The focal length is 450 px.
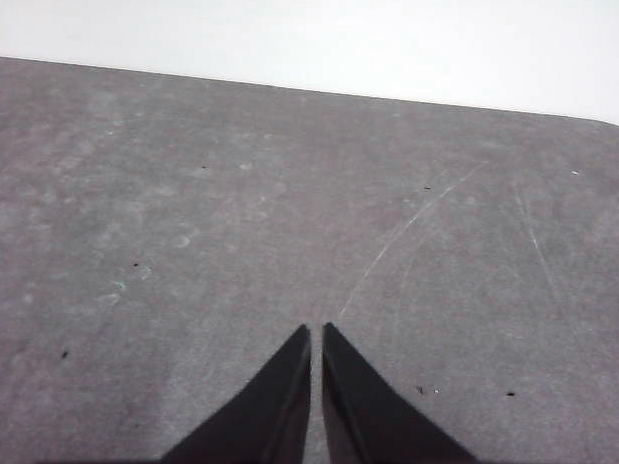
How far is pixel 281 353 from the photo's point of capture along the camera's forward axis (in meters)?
0.104

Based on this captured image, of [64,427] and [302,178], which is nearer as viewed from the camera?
[64,427]

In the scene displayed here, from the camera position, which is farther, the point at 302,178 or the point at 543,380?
the point at 302,178

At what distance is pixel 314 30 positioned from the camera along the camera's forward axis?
0.645 metres

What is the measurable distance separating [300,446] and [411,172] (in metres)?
0.420

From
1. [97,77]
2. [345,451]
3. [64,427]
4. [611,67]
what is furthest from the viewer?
[611,67]

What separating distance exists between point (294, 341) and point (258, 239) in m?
0.250

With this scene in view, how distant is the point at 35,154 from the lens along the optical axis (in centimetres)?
42.9

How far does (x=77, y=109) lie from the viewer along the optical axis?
531mm

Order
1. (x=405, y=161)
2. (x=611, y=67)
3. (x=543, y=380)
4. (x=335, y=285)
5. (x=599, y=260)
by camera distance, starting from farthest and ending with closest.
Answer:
(x=611, y=67)
(x=405, y=161)
(x=599, y=260)
(x=335, y=285)
(x=543, y=380)

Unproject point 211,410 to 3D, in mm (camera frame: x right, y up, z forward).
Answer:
(-50, -91, 230)

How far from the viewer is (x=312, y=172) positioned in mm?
464

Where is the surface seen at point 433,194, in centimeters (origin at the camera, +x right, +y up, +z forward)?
(12.5, 3.8, 45.4)

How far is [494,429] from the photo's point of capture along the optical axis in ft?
0.785

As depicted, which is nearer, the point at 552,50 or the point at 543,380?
the point at 543,380

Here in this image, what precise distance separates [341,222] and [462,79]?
0.421 meters

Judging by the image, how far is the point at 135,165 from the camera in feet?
1.425

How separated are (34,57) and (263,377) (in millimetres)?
748

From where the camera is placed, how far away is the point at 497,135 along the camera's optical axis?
62.4 cm

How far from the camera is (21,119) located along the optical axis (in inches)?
19.28

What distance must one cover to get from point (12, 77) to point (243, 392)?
0.676 metres

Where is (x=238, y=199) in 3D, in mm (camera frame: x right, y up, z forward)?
(-64, 29, 404)

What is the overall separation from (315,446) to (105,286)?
16.9 centimetres
